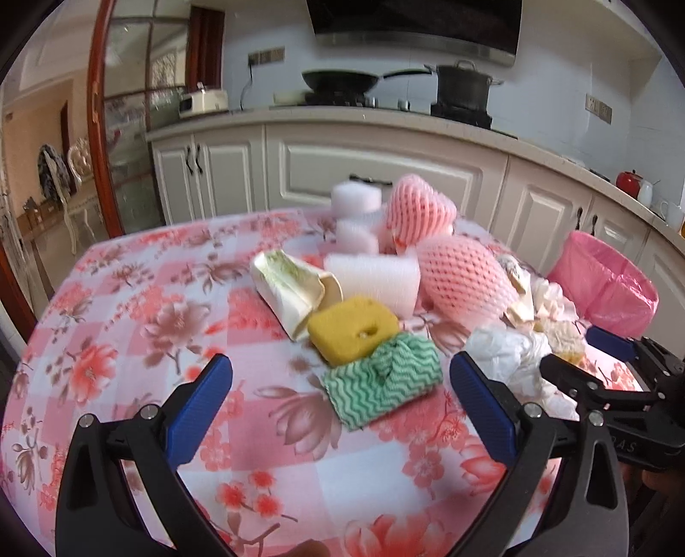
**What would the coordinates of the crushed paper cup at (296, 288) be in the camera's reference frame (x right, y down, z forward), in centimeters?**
-4.2, 0.7, 24.7

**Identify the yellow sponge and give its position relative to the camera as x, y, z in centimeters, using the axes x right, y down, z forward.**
0.7, 3.7, 20.2

